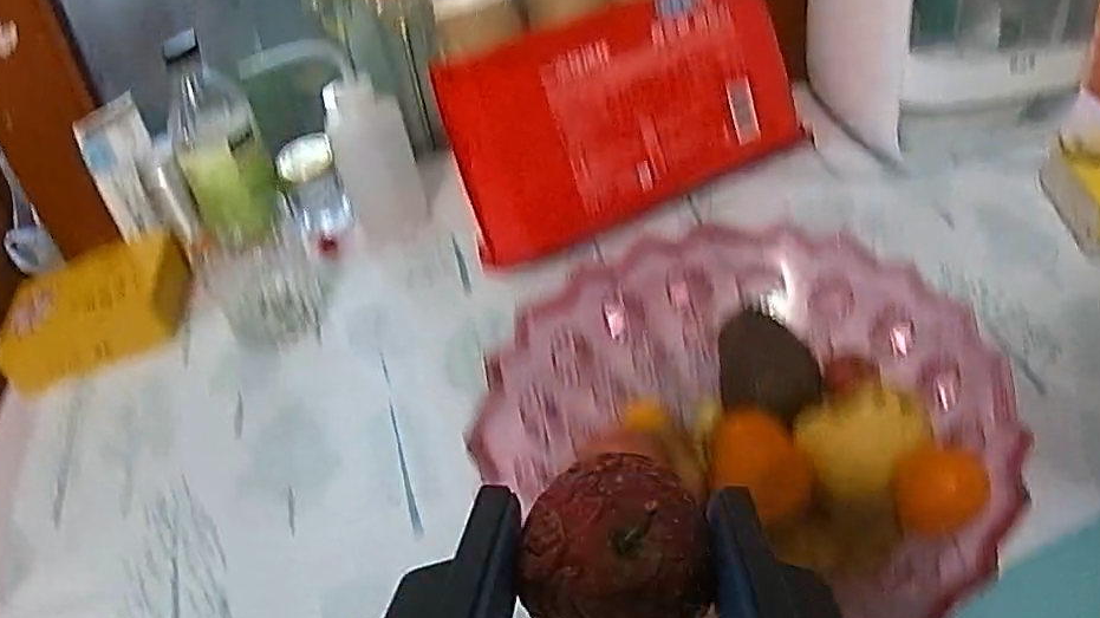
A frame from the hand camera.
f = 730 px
**the white squeeze bottle at (366,130), width
Use mm. No need to be exact.**
Roughly 60 mm.

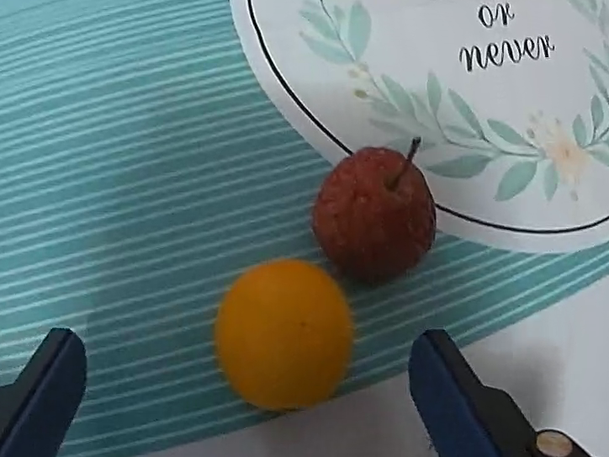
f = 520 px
**the red fruit at (372,207), width
Use mm. No need to be exact.**
Roughly 32 mm.

